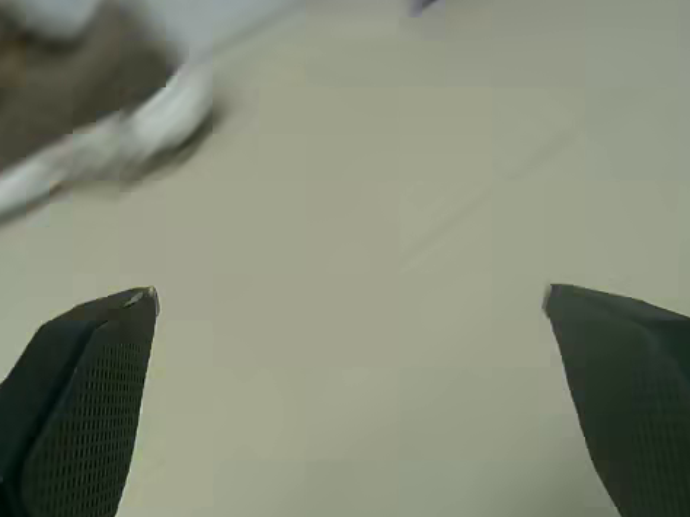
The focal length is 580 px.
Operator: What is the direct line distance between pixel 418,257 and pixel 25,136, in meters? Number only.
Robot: 0.283
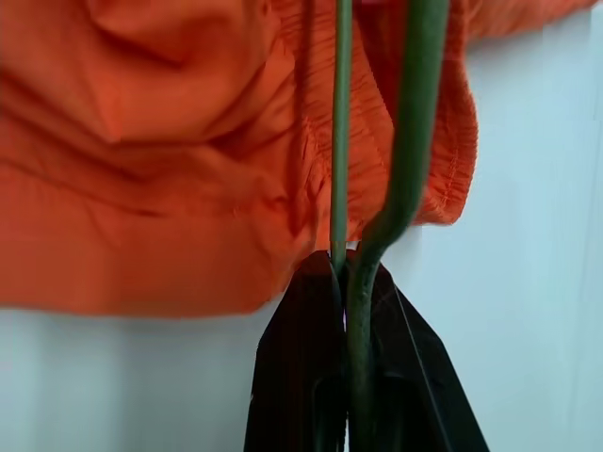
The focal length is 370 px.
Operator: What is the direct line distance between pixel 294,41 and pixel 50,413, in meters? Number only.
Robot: 0.124
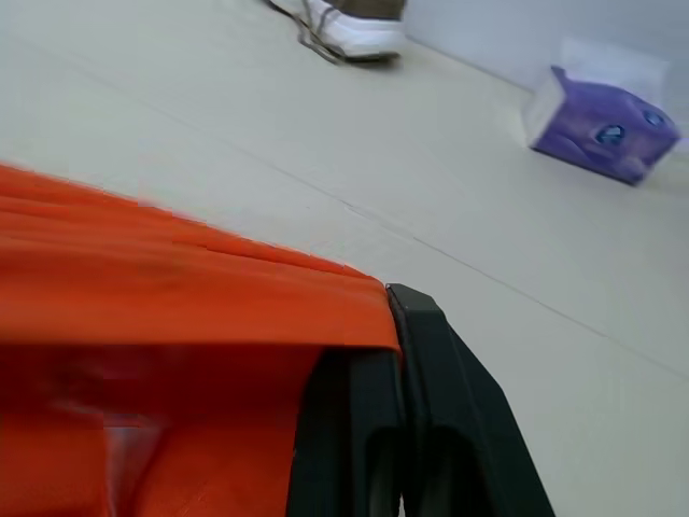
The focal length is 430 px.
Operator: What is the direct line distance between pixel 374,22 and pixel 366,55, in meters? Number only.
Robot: 0.034
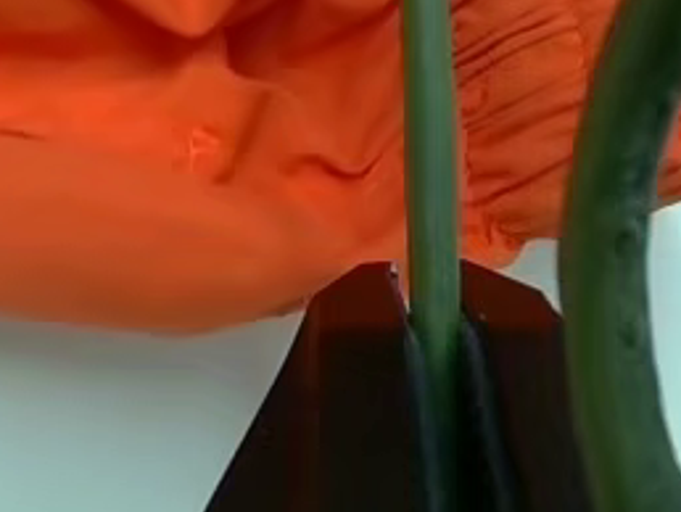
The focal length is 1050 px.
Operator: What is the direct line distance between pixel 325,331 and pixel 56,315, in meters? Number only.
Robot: 0.059
